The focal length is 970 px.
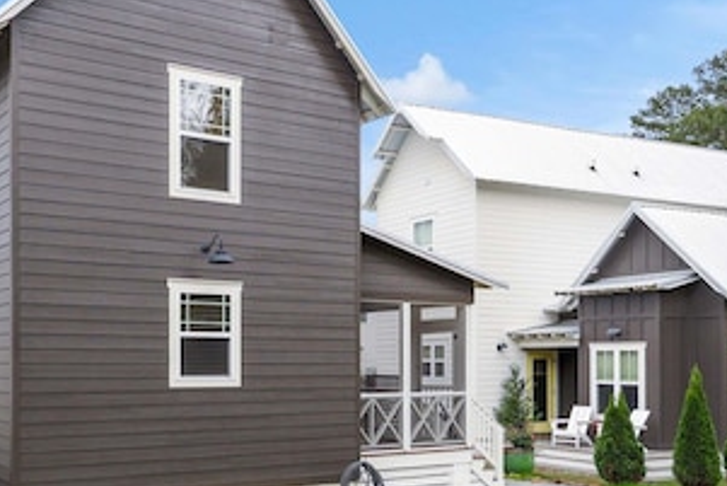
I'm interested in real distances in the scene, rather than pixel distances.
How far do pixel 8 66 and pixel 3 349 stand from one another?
10.8 feet

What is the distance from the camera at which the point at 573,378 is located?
25563mm

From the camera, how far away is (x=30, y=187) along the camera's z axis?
34.7 ft

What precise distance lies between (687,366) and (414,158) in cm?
942

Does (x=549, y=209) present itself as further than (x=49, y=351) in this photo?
Yes

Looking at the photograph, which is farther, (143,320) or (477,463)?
(477,463)

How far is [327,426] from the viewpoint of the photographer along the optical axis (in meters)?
13.2

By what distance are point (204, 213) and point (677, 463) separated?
874 centimetres

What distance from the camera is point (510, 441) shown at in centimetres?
2281

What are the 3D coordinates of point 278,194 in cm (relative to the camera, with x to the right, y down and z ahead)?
(-115, -65, 1292)

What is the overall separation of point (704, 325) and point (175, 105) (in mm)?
11686

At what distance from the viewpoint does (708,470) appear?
15875 millimetres

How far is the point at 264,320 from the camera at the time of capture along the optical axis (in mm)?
12624

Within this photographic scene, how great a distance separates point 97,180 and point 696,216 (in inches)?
549

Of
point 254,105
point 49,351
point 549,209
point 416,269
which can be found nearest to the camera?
point 49,351

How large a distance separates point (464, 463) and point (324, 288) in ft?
14.0

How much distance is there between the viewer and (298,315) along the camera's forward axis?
42.7 ft

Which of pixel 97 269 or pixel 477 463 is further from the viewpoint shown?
pixel 477 463

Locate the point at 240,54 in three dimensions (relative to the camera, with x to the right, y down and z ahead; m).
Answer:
(-1.64, -2.50, 12.65)

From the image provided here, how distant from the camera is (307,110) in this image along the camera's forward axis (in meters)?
13.3

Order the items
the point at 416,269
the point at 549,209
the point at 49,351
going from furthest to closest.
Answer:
the point at 549,209, the point at 416,269, the point at 49,351

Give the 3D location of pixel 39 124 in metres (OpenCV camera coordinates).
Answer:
(-3.71, -1.36, 10.66)

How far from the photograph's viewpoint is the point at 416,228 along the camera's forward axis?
84.8ft
